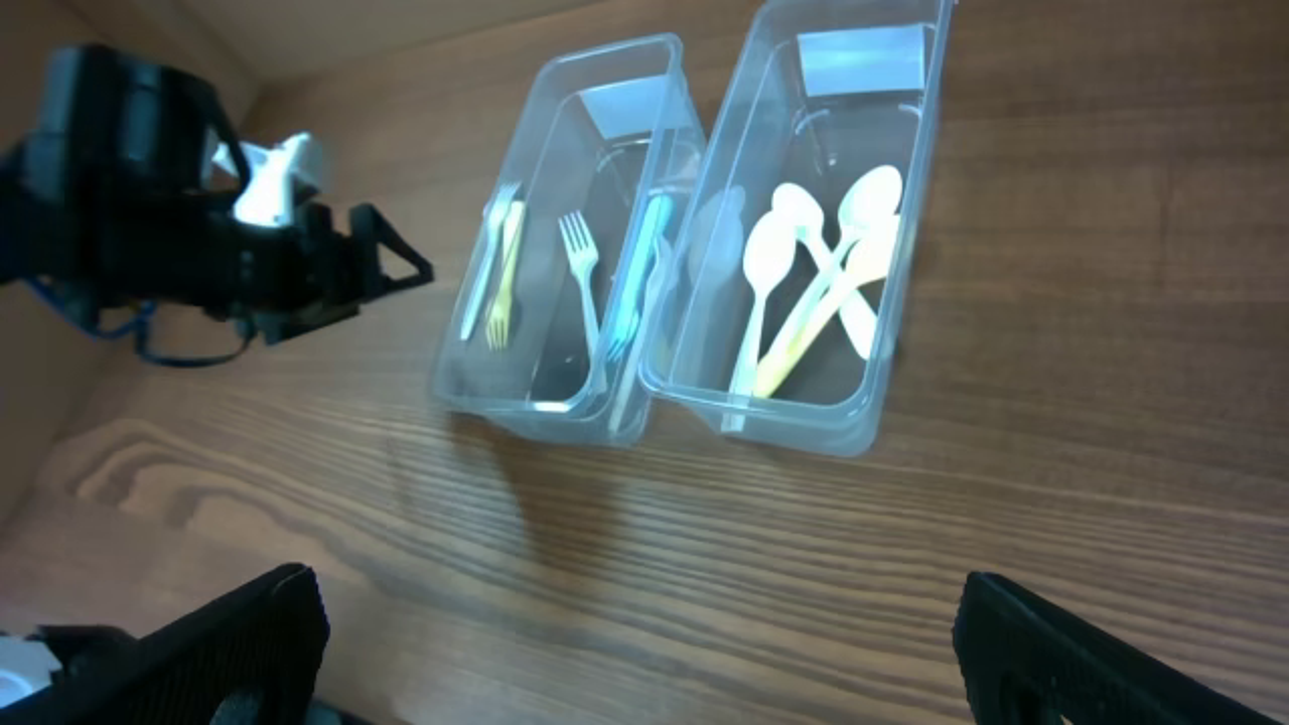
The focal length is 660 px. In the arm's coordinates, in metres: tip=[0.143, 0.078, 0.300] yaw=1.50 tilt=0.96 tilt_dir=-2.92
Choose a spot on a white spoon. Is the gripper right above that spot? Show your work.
White spoon: pixel (772, 242)
Going straight down, the gripper lands at: (854, 672)
Gap right in the image ≈ -0.019 m
Gap up in the image ≈ 0.282 m
Image right, in the arm's axes = (cos(yaw), sin(yaw)) = (cos(1.50), sin(1.50)) = (0.071, 0.997)
Image up, in the arm's axes = (-sin(yaw), cos(yaw)) = (-0.997, 0.071)
Move = gap right × image right + gap up × image up = -0.019 × (0.071, 0.997) + 0.282 × (-0.997, 0.071) = (-0.283, 0.001) m
Target = tip + move = (0.143, 0.078) + (-0.283, 0.001) = (-0.140, 0.079) m
Distance to move = √((-0.283)² + 0.001²) = 0.283 m
Lined up (within 0.02 m)? 0.283 ≥ 0.02, so no
